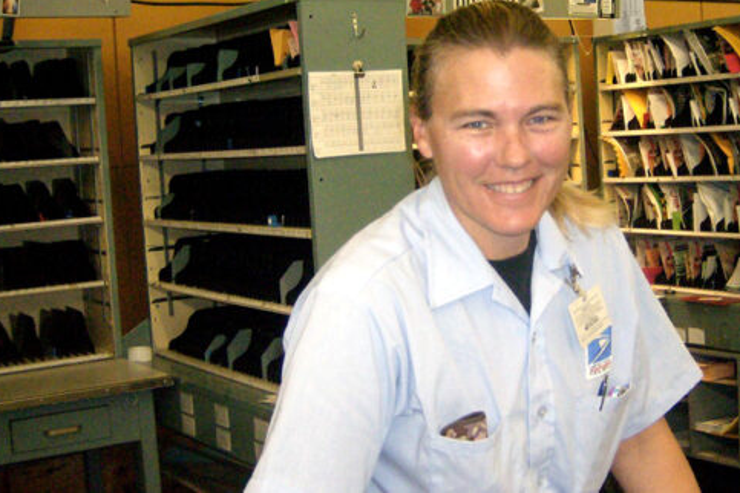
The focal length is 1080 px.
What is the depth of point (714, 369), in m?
5.762
